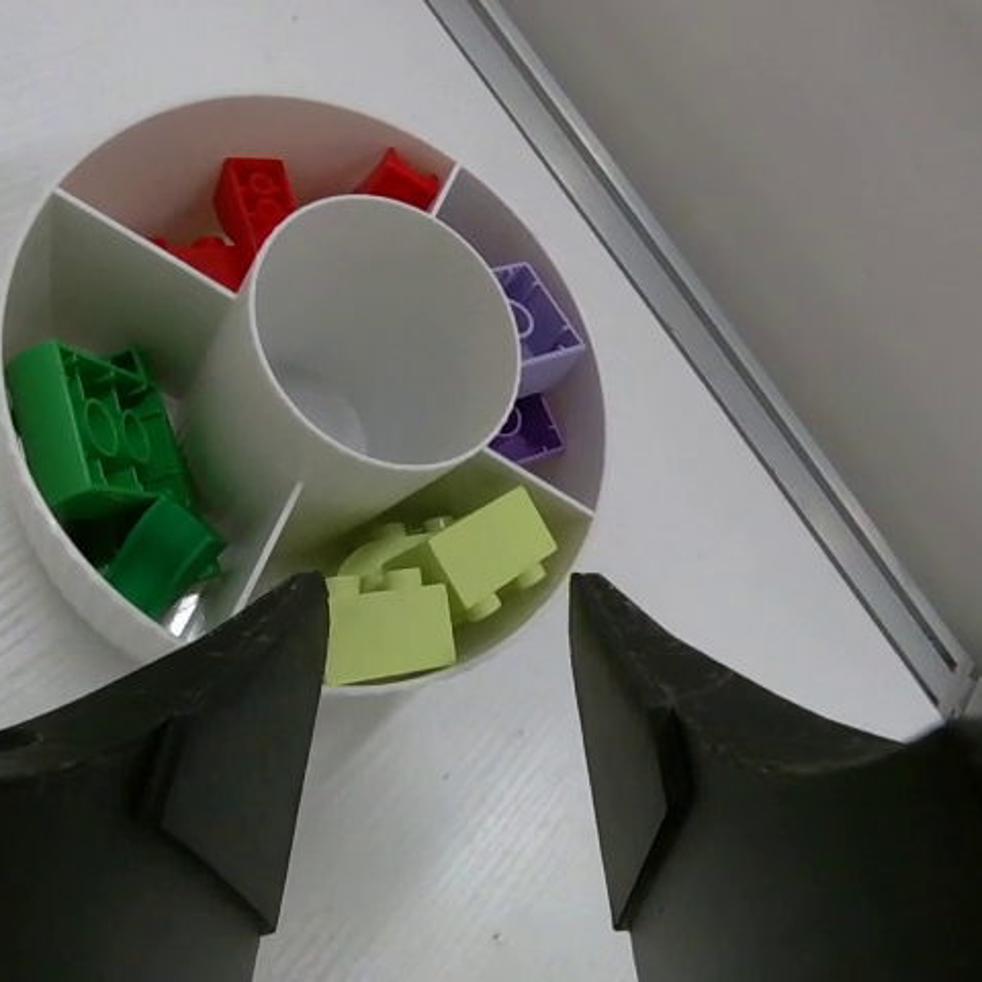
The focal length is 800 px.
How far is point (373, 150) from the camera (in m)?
0.21
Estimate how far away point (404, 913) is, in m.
0.26
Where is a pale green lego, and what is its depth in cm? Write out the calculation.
Location: (494, 551)
Edges: (456, 522), (500, 601)
Apparent size = √((500 − 456)² + (601 − 522)²) = 90 px
Real size ≈ 2.3 cm
Depth = focal length × real size ÷ apparent size = 800 × 2.3 ÷ 90 = 20.4 cm
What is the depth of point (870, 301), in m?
0.40
